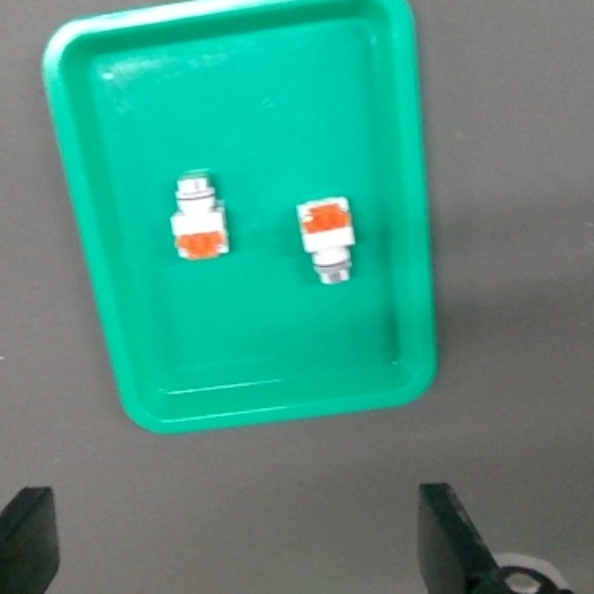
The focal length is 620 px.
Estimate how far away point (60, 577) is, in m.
0.609
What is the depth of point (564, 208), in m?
0.495
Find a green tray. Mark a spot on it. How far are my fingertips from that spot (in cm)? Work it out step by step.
Where the fingertips would meet: pixel (239, 526), depth ~ 16.4 cm
Green tray: pixel (279, 92), depth ~ 47.0 cm
Forward = object depth - fingertip depth = 47.0 - 16.4 = 30.6 cm
Right of the fingertips ~ 1.1 cm
Down from the fingertips ~ -21.4 cm
Distance = sqrt(forward**2 + right**2 + down**2) = sqrt(30.6**2 + 1.1**2 + (-21.4)**2) = 37.4 cm
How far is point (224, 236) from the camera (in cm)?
47.7
